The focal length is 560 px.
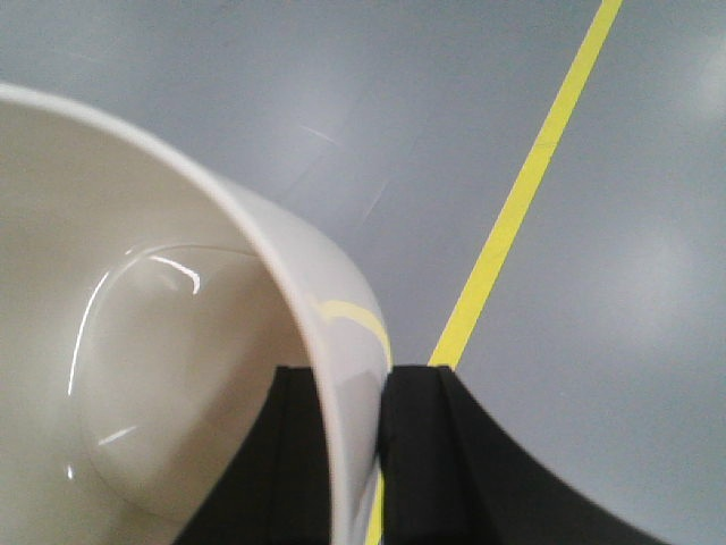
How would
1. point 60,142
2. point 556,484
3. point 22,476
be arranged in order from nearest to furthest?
point 556,484 < point 60,142 < point 22,476

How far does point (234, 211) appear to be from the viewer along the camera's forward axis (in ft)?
0.30

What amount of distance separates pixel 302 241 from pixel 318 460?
44 millimetres

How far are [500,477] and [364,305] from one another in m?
0.05

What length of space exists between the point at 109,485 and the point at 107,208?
8.3 centimetres

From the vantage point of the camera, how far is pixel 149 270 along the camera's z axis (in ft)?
0.56

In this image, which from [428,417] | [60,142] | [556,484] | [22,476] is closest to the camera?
[556,484]

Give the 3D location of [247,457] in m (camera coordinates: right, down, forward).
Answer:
(-0.017, 0.030, 0.083)

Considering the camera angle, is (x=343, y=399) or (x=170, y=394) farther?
(x=170, y=394)

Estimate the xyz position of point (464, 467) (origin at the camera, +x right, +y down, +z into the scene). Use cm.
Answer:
(1.4, 3.0, 8.0)

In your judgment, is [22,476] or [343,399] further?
[22,476]

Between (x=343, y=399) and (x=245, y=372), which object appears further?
(x=245, y=372)

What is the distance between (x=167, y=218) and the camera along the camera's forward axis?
0.15 meters

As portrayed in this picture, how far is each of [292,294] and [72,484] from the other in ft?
0.40

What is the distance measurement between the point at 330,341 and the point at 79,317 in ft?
0.37

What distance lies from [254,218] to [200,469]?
0.11 metres

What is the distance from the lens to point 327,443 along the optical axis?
0.09m

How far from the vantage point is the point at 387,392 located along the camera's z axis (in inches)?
4.08

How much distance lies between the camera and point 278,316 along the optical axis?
0.17m

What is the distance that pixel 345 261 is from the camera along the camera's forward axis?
142 mm

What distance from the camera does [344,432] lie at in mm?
82

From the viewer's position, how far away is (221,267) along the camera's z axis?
172 millimetres

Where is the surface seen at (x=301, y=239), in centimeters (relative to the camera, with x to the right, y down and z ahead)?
(-1.2, -0.3, 11.3)
